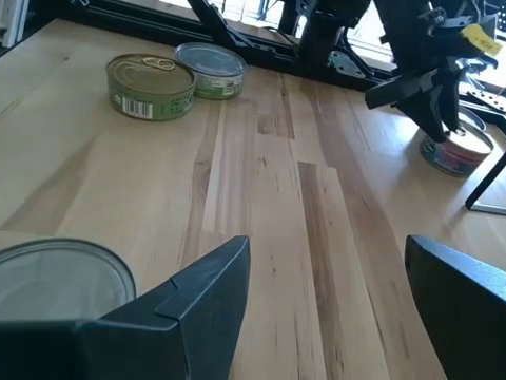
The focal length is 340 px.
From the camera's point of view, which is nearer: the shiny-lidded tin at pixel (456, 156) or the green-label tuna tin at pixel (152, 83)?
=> green-label tuna tin
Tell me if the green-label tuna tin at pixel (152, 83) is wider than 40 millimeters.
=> yes
